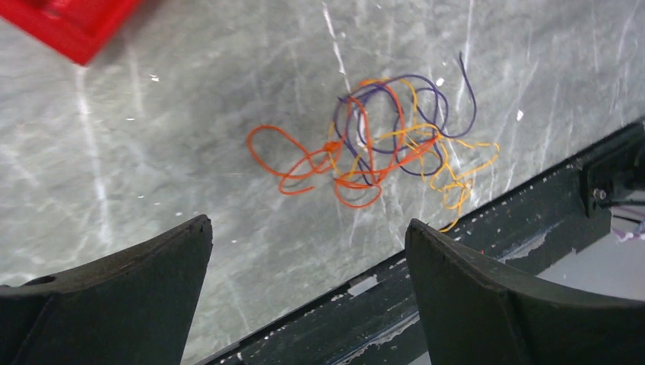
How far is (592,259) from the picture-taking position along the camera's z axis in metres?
0.425

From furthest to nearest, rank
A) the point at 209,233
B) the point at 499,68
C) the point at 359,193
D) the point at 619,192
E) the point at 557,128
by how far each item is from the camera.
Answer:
the point at 619,192 → the point at 557,128 → the point at 499,68 → the point at 359,193 → the point at 209,233

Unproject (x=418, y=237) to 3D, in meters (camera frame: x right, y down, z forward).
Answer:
(0.038, 0.021, 0.128)

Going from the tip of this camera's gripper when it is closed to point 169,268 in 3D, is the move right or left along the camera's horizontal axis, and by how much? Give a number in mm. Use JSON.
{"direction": "left", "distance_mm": 44}

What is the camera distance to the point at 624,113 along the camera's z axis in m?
0.386

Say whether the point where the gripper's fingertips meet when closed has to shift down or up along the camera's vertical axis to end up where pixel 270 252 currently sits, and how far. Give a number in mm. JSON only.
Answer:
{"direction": "down", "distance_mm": 36}

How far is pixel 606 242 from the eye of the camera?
16.82 inches

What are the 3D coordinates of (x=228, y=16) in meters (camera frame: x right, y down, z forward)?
(-0.060, -0.109, 0.211)

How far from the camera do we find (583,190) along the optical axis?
0.382 metres

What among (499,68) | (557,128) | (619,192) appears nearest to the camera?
(499,68)

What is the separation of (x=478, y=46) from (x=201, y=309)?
0.319 m

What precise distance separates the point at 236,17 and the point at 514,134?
11.05 inches

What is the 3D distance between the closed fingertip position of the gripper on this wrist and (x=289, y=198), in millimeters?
107

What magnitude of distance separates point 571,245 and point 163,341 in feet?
1.520

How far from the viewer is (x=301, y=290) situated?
277mm

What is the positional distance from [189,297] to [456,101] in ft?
0.877

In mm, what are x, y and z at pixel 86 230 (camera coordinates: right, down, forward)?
(-151, 30, 208)

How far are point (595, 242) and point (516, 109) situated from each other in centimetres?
23.9

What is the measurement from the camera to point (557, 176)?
1.200 ft

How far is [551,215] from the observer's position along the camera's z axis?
37.5 cm

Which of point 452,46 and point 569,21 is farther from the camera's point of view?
point 569,21

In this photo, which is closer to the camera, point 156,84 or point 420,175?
point 156,84

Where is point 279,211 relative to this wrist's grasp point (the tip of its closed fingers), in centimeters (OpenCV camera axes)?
(-2.6, 0.3, 10.5)

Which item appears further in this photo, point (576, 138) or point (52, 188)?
point (576, 138)

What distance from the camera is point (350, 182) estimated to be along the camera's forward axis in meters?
0.271

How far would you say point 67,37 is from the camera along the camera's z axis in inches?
5.94

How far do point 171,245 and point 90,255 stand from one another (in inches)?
5.80
